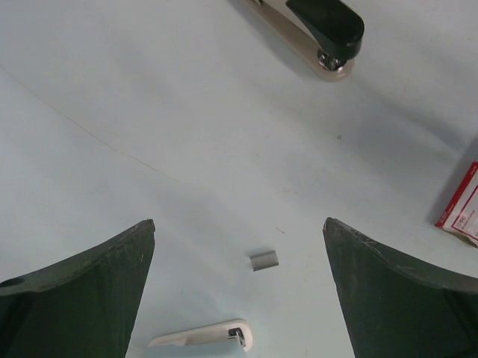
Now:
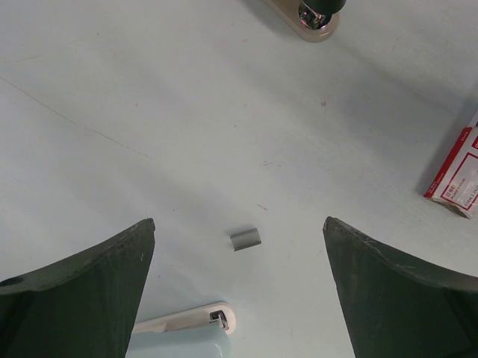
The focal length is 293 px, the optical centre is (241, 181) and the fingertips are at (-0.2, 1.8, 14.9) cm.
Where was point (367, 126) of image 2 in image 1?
[379, 159]
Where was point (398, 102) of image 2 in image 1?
[409, 138]
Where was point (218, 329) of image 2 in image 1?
[236, 345]
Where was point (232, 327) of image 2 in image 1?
[249, 345]
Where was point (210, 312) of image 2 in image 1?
[228, 329]
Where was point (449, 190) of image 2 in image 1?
[459, 221]
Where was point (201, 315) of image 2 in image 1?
[220, 332]
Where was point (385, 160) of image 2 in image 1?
[397, 191]
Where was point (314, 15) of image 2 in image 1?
[330, 58]
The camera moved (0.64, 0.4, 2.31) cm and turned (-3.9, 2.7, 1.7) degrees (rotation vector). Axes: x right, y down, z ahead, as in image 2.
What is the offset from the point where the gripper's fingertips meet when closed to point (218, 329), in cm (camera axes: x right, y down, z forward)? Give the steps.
Same point in image 1: (236, 345)
Lens distortion: small
Without the rotation = (236, 345) rotated by (3.9, -2.7, -1.7) degrees = (227, 320)
Parallax in x = 227 − 218 = 9 px, too small to triangulate
Depth ≈ 23.0 cm
Right of the camera = (x − centre x) × depth ÷ focal length = (218 − 241) × 23.0 ÷ 293 = -1.8 cm
Down from the camera = (y − centre y) × depth ÷ focal length = (329 − 181) × 23.0 ÷ 293 = 11.6 cm
Offset = (right, down, depth) − fingertips = (-1.8, 11.6, 23.0) − (-0.2, 1.8, 14.9) = (-1.6, 9.8, 8.1) cm
Would closing now pinch that exact spot? no
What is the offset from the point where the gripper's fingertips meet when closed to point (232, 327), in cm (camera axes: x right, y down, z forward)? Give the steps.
Same point in image 1: (249, 345)
Lens distortion: small
Without the rotation = (249, 345) rotated by (3.9, -2.7, -1.7) degrees = (240, 320)
Parallax in x = 240 − 232 = 8 px, too small to triangulate
Depth ≈ 26.6 cm
Right of the camera = (x − centre x) × depth ÷ focal length = (232 − 241) × 26.6 ÷ 293 = -0.8 cm
Down from the camera = (y − centre y) × depth ÷ focal length = (327 − 181) × 26.6 ÷ 293 = 13.3 cm
Offset = (right, down, depth) − fingertips = (-0.8, 13.3, 26.6) − (-0.2, 1.8, 14.9) = (-0.6, 11.5, 11.7) cm
Would closing now pinch that exact spot? no
